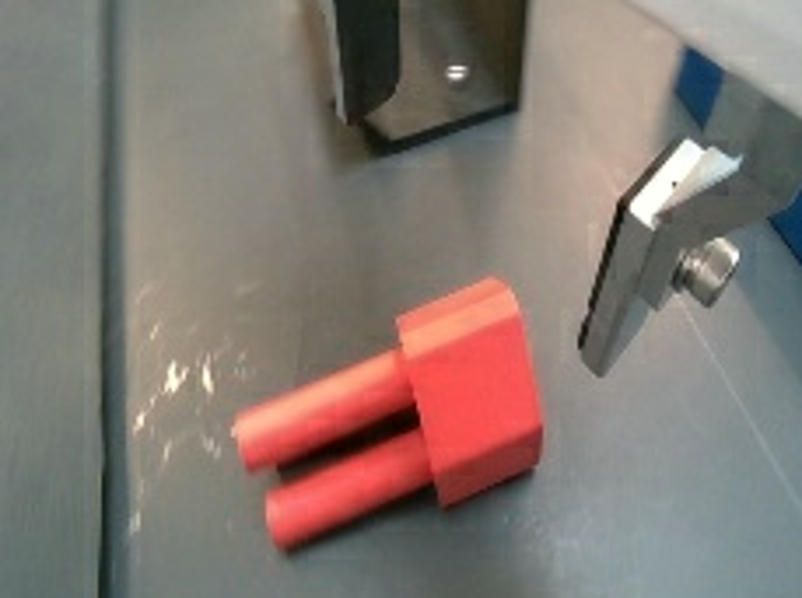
### Can u tell how long the cylinder at pixel (323, 501) is
Reply in plain English.
My estimate is 58 mm.

